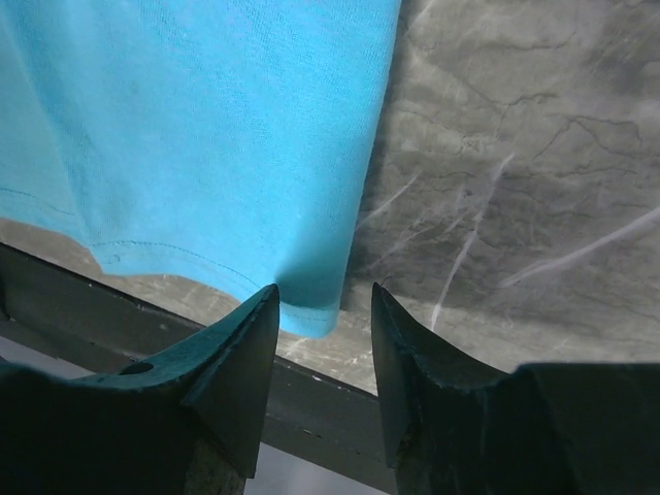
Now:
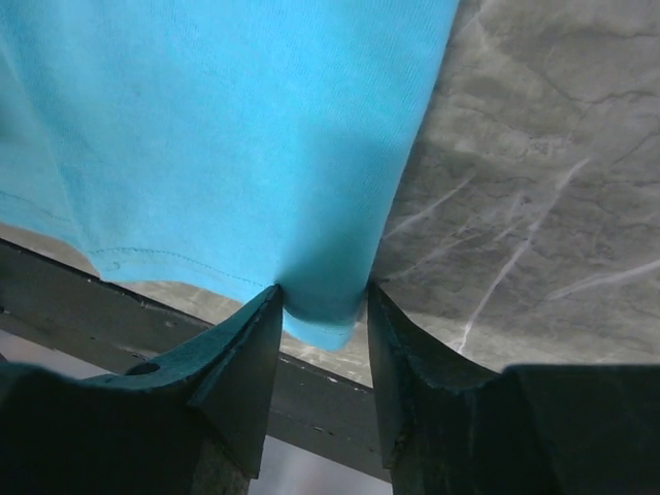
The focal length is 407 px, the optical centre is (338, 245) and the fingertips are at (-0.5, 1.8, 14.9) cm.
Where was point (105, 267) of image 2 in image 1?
[106, 260]
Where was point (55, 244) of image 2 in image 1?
[59, 249]
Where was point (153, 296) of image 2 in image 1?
[148, 299]
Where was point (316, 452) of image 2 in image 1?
[304, 457]
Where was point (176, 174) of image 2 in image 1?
[170, 167]
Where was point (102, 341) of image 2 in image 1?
[101, 346]
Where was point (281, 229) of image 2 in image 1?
[264, 214]
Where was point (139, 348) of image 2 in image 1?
[136, 352]
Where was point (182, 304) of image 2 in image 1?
[175, 306]
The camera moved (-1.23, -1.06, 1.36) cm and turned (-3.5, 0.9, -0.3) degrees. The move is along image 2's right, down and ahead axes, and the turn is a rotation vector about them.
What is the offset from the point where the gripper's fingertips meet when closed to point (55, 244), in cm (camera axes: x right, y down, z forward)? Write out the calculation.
Match in image 1: (59, 249)
Lens distortion: small
With the camera's turn undone = (59, 249) rotated by (3.5, -0.9, 0.3) degrees = (49, 223)
Parallax in y = 223 - 244 = -21 px
Pixels from centre = 223 - 245 = -22 px
Depth = (focal length * move down - pixels from centre * move ahead) / parallax = (407 * (-1.06) - (-22) * 1.36) / (-21) = (-431.42 - (-29.92)) / (-21) = -401.5 / (-21) = 19.1 cm
Right of the camera: about -13.5 cm
Down from the camera: about 0.0 cm
Offset = (right, down, depth) - fingertips = (-13.5, 0.0, 19.1) - (-0.5, 1.8, 14.9) = (-13.0, -1.8, 4.2) cm
Would closing now pinch that exact spot? no
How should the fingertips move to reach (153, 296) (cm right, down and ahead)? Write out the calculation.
Match in image 1: (148, 299)
Lens distortion: small
With the camera's turn undone = (148, 299) rotated by (3.5, -0.9, 0.3) degrees = (141, 273)
Parallax in y = 273 - 296 = -23 px
Pixels from centre = 273 - 245 = 28 px
Depth = (focal length * move down - pixels from centre * move ahead) / parallax = (407 * (-1.06) - 28 * 1.36) / (-23) = (-431.42 - 38.08) / (-23) = -469.5 / (-23) = 20.4 cm
Right of the camera = (x - centre x) * depth / focal length = (153 - 338) * 20.4 / 407 = -9.3 cm
Down from the camera = (y - centre y) * depth / focal length = (296 - 245) * 20.4 / 407 = 2.6 cm
Offset = (right, down, depth) - fingertips = (-9.3, 2.6, 20.4) - (-0.5, 1.8, 14.9) = (-8.8, 0.8, 5.5) cm
Would closing now pinch that exact spot? no
